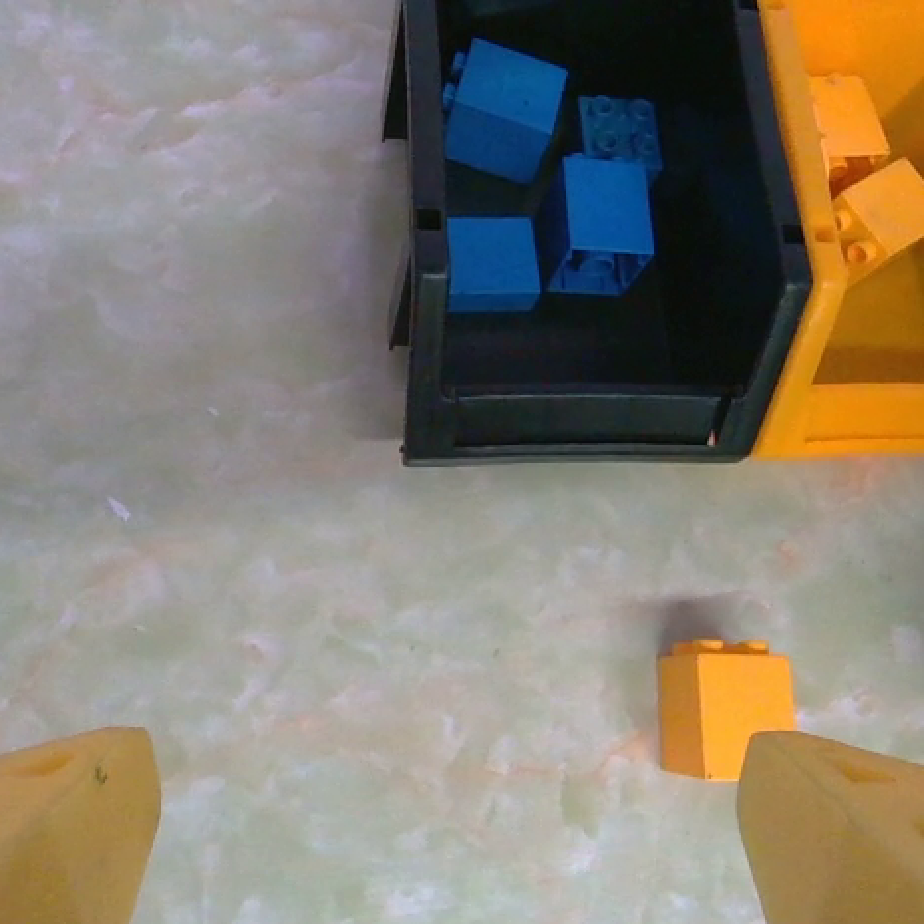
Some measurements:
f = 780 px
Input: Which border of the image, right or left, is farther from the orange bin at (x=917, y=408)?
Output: Left
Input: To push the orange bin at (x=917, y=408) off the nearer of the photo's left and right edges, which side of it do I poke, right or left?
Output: Left
